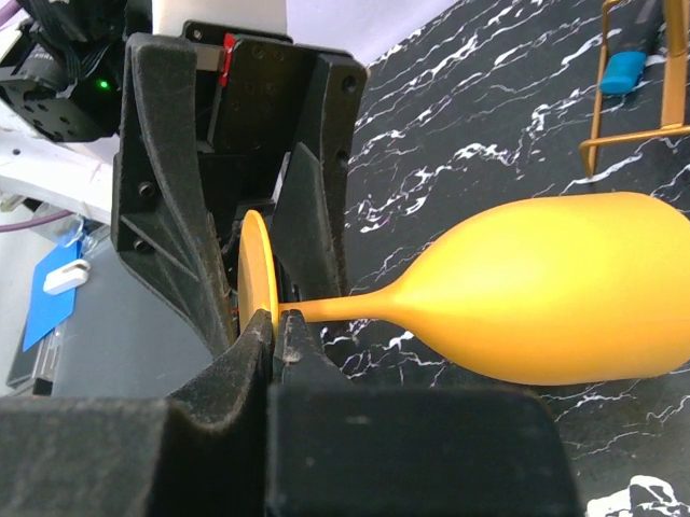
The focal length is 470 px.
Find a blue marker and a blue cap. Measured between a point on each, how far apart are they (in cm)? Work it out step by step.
Blue marker: pixel (638, 37), depth ≈ 39.9 cm
Blue cap: pixel (625, 64), depth ≈ 39.3 cm
Difference in the image plane ≈ 3.0 cm
Depth difference = 39.9 - 39.3 = 0.6 cm
Total distance = √(difference in the image plane² + depth difference²) = √(3.0² + 0.6²) = 3.1 cm
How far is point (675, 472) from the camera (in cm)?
26.8
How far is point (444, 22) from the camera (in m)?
0.594
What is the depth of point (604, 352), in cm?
16.2
